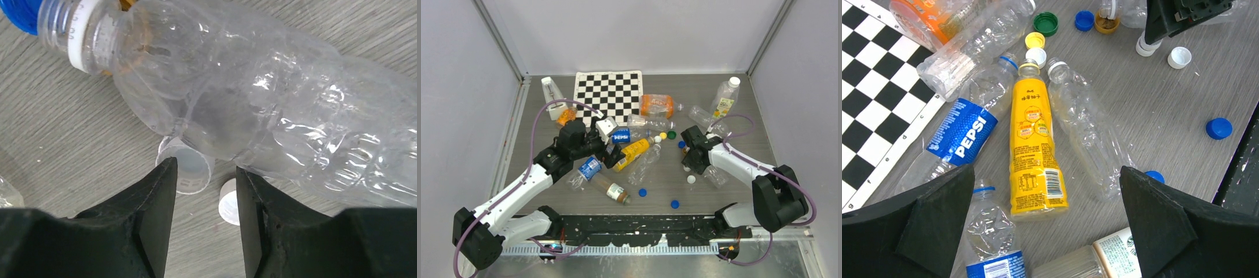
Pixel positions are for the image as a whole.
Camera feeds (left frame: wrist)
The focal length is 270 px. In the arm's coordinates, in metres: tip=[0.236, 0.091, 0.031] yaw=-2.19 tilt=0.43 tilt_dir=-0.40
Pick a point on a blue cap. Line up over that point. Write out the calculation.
Blue cap: at (13, 4)
Spot straight below the gripper: (209, 146)
Error right in the picture ≈ -0.093 m
Error up in the picture ≈ 0.080 m
Picture right, in the arm's axes = (cos(yaw), sin(yaw)) = (cos(-2.19), sin(-2.19)) = (-0.580, -0.814)
Picture up, in the arm's axes = (-sin(yaw), cos(yaw)) = (0.814, -0.580)
Move = error right · picture right + error up · picture up = -0.093 · (-0.580, -0.814) + 0.080 · (0.814, -0.580) = (0.119, 0.029) m
New position = tip + move = (0.236, 0.091) + (0.119, 0.029) = (0.355, 0.120) m
Length of the move = √(0.119² + 0.029²) = 0.122 m
Lined up before the move (within 0.02 m)? 0.122 ≥ 0.02, so no
